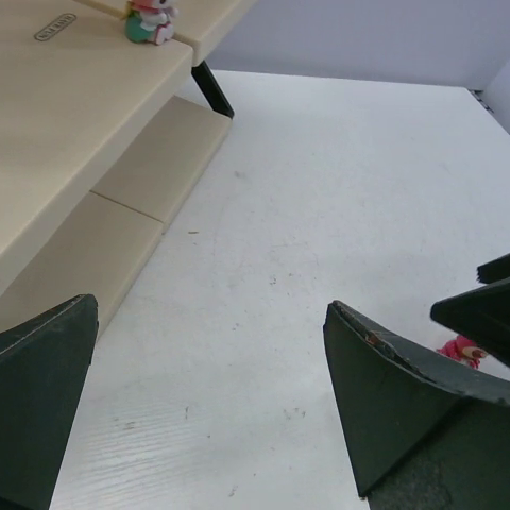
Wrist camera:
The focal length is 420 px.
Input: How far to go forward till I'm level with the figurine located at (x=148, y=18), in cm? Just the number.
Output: 22.1
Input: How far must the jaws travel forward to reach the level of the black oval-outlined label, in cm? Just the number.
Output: 23.3
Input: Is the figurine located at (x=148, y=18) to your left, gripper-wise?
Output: yes
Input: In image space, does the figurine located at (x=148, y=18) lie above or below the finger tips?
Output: above
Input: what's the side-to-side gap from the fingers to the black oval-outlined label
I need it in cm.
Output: left 10.9
